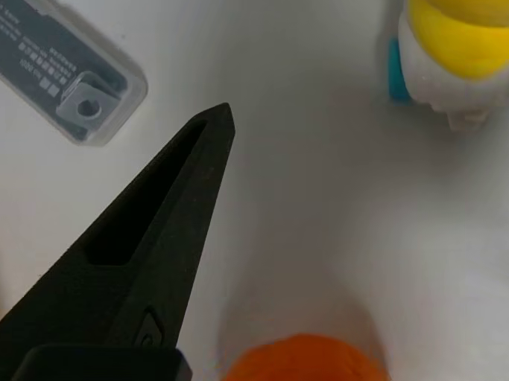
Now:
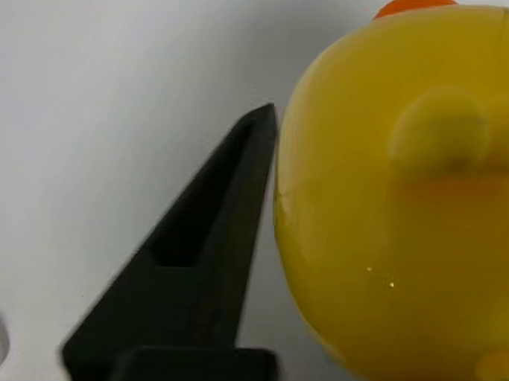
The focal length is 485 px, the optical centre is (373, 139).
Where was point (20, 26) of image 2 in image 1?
out of view
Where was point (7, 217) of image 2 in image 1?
out of view
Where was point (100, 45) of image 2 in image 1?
out of view
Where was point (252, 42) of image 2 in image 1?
out of view
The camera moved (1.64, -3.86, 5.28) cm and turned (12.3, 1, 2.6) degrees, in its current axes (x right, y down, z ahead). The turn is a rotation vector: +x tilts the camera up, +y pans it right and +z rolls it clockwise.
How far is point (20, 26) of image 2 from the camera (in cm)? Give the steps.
In image 1: out of view, so can't triangulate
Estimated depth ≈ 19.7 cm
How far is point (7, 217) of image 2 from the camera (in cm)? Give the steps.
In image 1: out of view, so can't triangulate
Estimated depth ≈ 17.0 cm
